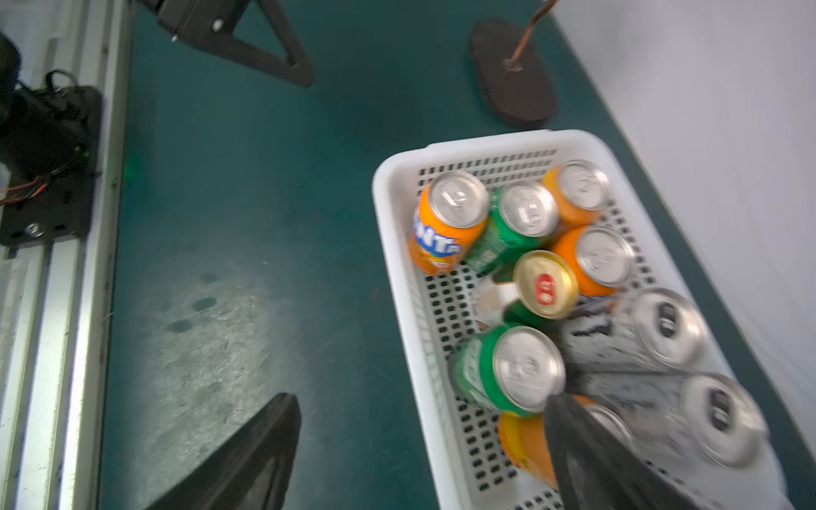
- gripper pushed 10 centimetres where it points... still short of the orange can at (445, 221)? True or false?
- true
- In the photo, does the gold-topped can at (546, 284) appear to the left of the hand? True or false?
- false
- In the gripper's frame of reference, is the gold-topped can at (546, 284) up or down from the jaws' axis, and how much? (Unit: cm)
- Move 4.2 centimetres down.
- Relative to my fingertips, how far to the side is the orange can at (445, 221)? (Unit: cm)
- Roughly 2.4 centimetres to the right.
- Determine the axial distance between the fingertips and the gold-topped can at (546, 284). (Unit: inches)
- Close to 5.4 inches.
